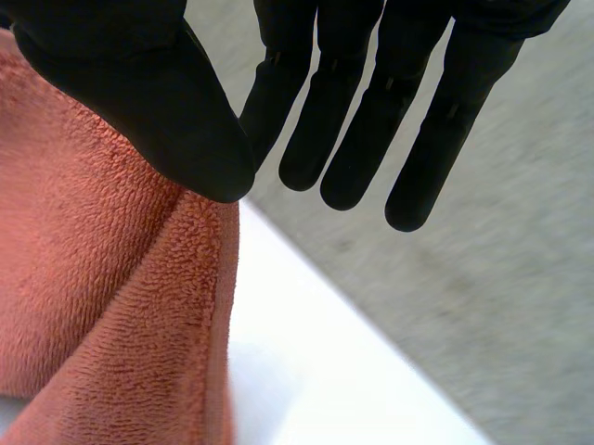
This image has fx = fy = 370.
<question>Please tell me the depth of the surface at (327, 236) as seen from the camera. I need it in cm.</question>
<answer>68.0 cm or so.</answer>
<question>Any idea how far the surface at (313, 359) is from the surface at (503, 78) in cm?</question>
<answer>The distance is about 48.4 cm.</answer>
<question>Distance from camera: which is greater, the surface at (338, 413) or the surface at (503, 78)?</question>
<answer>That's the surface at (503, 78).</answer>
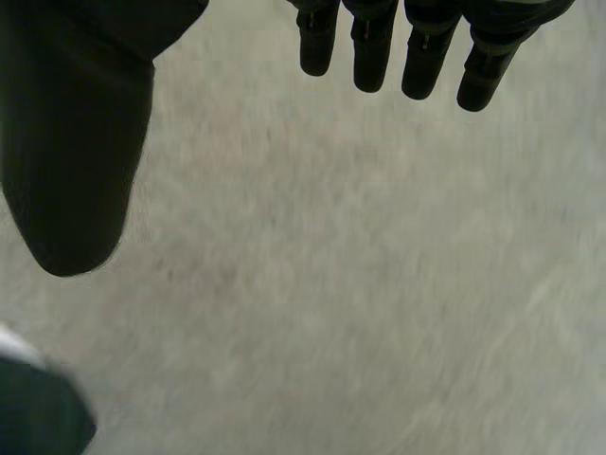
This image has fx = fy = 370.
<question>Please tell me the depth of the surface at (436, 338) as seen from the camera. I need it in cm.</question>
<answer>70.3 cm or so.</answer>
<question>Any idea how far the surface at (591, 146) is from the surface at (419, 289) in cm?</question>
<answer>The distance is about 45.1 cm.</answer>
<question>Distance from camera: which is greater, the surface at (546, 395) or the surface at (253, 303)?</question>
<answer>That's the surface at (546, 395).</answer>
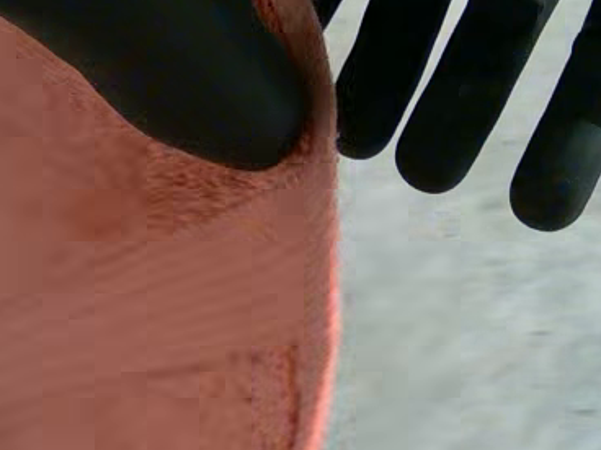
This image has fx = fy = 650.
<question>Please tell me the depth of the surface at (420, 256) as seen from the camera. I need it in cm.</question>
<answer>63.7 cm or so.</answer>
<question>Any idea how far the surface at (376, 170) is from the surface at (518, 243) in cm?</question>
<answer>The distance is about 18.0 cm.</answer>
